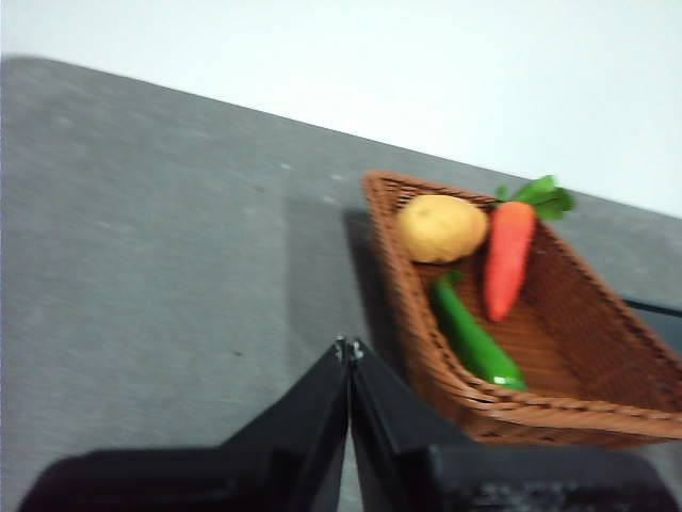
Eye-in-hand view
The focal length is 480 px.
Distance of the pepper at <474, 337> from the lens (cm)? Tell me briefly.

31.9cm.

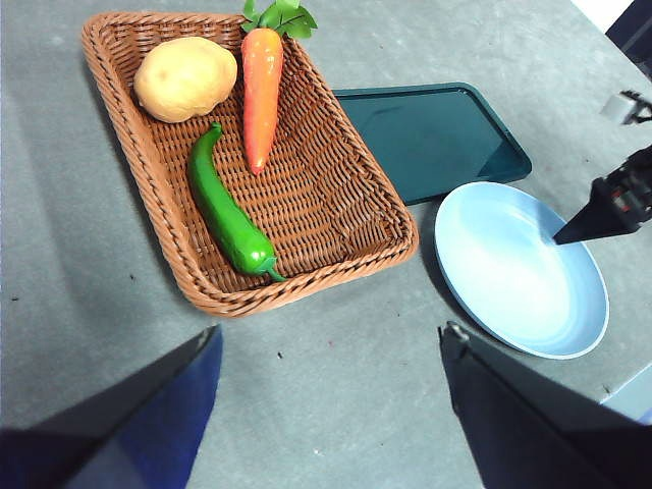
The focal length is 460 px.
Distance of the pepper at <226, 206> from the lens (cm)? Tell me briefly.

35.6cm.

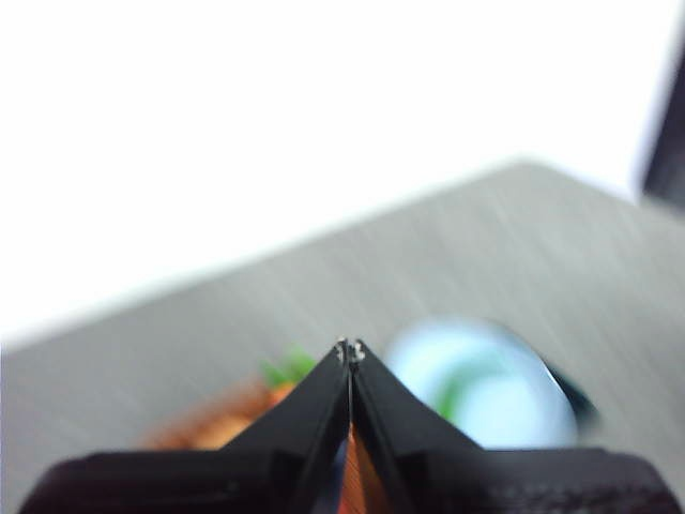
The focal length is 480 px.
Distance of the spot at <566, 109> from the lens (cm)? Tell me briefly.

101.1cm.

